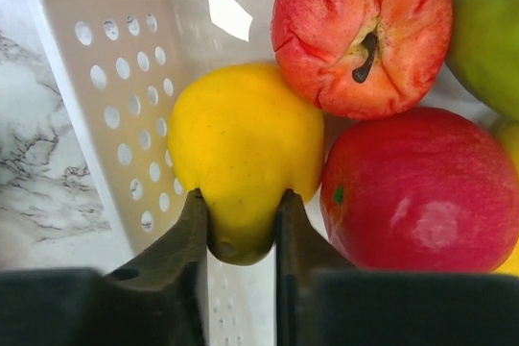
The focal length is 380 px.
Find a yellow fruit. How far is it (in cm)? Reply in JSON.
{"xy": [246, 140], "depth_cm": 13.6}
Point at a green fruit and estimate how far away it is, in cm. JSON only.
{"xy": [512, 36], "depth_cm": 11.4}
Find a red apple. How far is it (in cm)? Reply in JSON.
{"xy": [421, 194], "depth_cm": 12.6}
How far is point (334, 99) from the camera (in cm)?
13.3
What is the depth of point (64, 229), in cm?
25.7
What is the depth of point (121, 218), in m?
0.141
